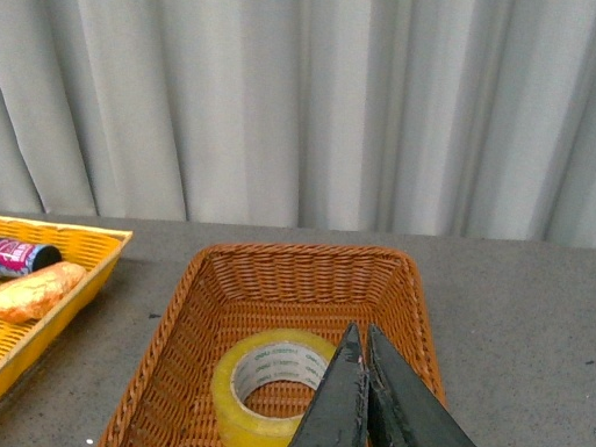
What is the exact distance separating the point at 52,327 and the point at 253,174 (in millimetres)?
318

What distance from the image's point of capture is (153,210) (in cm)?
71.7

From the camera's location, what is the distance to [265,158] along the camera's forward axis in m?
0.644

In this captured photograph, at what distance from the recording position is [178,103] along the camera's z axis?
0.646 metres

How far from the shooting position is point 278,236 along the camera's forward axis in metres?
0.686

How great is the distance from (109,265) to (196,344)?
0.539 ft

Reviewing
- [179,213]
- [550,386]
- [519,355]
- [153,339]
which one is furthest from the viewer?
[179,213]

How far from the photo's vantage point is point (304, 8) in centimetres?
57.8

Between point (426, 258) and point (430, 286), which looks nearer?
point (430, 286)

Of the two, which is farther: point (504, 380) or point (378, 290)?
point (378, 290)

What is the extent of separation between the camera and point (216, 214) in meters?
0.716

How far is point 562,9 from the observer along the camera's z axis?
1.725ft

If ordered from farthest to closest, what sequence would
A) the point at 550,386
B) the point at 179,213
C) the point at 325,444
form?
the point at 179,213
the point at 550,386
the point at 325,444

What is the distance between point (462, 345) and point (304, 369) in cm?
18.1

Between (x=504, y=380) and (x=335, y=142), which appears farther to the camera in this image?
(x=335, y=142)

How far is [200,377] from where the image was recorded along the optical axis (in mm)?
429

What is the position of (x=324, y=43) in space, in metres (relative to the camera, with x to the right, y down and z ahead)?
(0.034, -0.229, 0.589)

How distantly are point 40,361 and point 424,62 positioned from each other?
1.846ft

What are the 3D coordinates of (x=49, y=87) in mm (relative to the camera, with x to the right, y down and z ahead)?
(-330, -180, 623)

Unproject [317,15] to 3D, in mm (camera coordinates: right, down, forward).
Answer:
(25, -259, 578)

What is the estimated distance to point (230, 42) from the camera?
0.571 meters

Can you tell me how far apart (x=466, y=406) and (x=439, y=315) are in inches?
5.00

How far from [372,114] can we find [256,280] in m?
0.270
